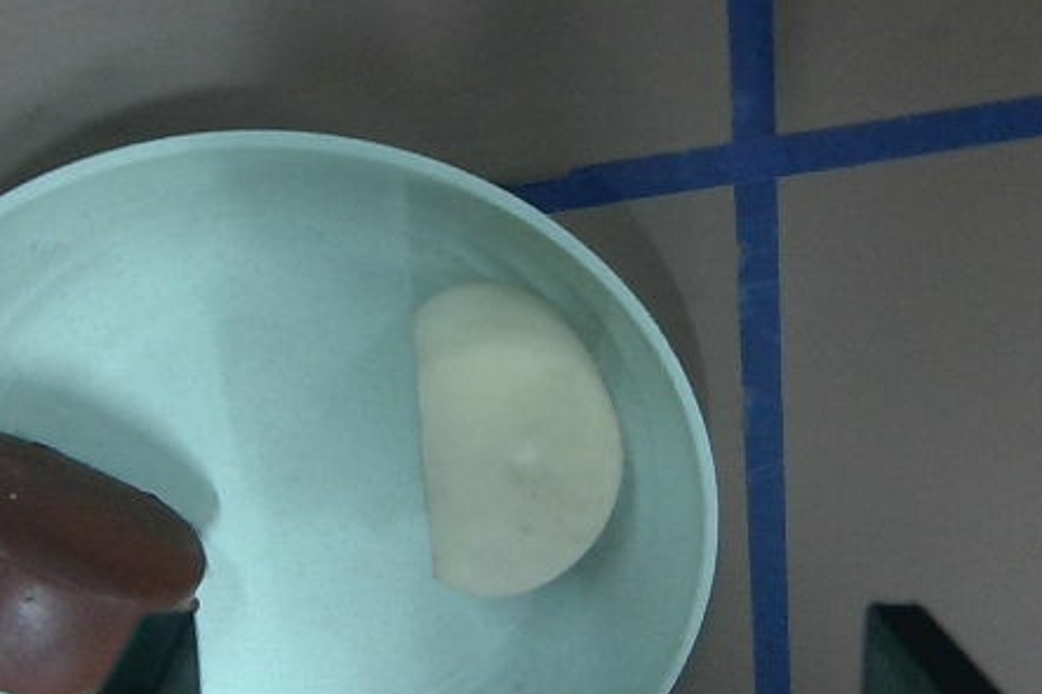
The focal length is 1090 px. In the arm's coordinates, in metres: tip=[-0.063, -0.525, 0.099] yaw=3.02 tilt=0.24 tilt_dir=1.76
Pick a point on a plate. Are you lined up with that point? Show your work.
Plate: at (179, 311)
Going straight down, the gripper lands at: (477, 430)
Offset right in the image ≈ -0.062 m
Offset up in the image ≈ 0.014 m
Image right, in the arm's axes = (cos(yaw), sin(yaw)) = (cos(3.02), sin(3.02)) = (-0.993, 0.121)
Image up, in the arm's axes = (-sin(yaw), cos(yaw)) = (-0.121, -0.993)
Move = offset right × image right + offset up × image up = -0.062 × (-0.993, 0.121) + 0.014 × (-0.121, -0.993) = (0.060, -0.021) m
Target = tip + move = (-0.063, -0.525) + (0.060, -0.021) = (-0.003, -0.546) m
Distance to move = √(0.060² + (-0.021)²) = 0.064 m
Lined up (within 0.02 m)? 0.064 ≥ 0.02, so no
